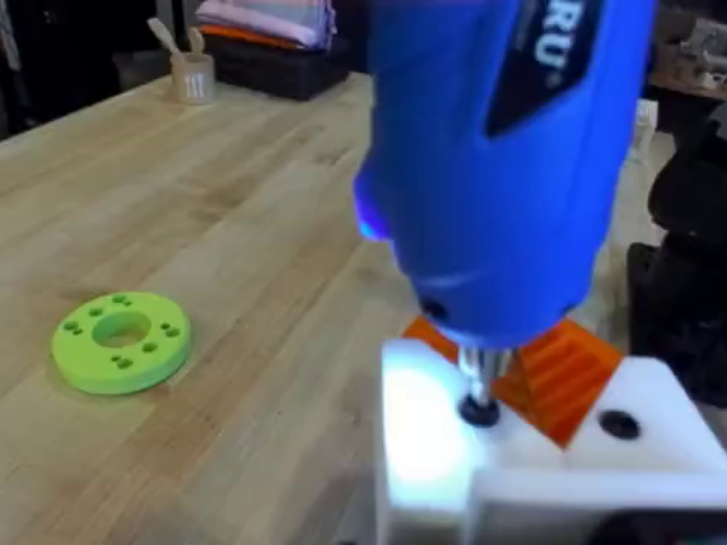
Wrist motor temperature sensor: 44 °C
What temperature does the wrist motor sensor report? 44 °C
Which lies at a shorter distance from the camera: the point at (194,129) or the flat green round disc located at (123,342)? flat green round disc located at (123,342)
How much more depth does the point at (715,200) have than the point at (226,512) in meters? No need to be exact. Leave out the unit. 0.09
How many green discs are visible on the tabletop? One
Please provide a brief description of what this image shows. A blue power tool is positioned over a screw in a white part with an orange piece beside it, while a green disc with holes lies on a wooden tabletop.
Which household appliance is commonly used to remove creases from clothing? An iron
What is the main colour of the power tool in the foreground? Blue
